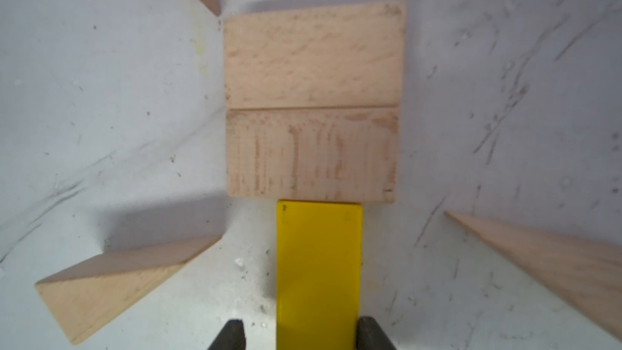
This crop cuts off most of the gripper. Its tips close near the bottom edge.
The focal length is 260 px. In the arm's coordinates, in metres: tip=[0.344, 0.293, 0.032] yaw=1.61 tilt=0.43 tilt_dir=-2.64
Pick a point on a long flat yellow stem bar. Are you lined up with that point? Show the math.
Long flat yellow stem bar: pixel (318, 279)
Spot straight below the gripper: (299, 334)
Error right in the picture ≈ 0.007 m
Error up in the picture ≈ 0.021 m
Picture right, in the arm's axes = (cos(yaw), sin(yaw)) = (cos(1.61), sin(1.61)) = (-0.039, 0.999)
Picture up, in the arm's axes = (-sin(yaw), cos(yaw)) = (-0.999, -0.039)
Move = error right * picture right + error up * picture up = 0.007 * (-0.039, 0.999) + 0.021 * (-0.999, -0.039) = (-0.021, 0.006) m
Target = tip + move = (0.344, 0.293) + (-0.021, 0.006) = (0.323, 0.299) m
Length of the move = sqrt((-0.021)^2 + 0.006^2) = 0.022 m
Lined up (within 0.02 m)? 0.022 >= 0.02, so no
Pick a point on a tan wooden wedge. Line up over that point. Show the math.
Tan wooden wedge: pixel (112, 283)
Spot straight below the gripper: (299, 334)
Error right in the picture ≈ -0.065 m
Error up in the picture ≈ 0.019 m
Picture right, in the arm's axes = (cos(yaw), sin(yaw)) = (cos(1.61), sin(1.61)) = (-0.039, 0.999)
Picture up, in the arm's axes = (-sin(yaw), cos(yaw)) = (-0.999, -0.039)
Move = error right * picture right + error up * picture up = -0.065 * (-0.039, 0.999) + 0.019 * (-0.999, -0.039) = (-0.016, -0.066) m
Target = tip + move = (0.344, 0.293) + (-0.016, -0.066) = (0.328, 0.227) m
Length of the move = sqrt((-0.016)^2 + (-0.066)^2) = 0.068 m
Lined up already (within 0.02 m)? 0.068 >= 0.02, so no
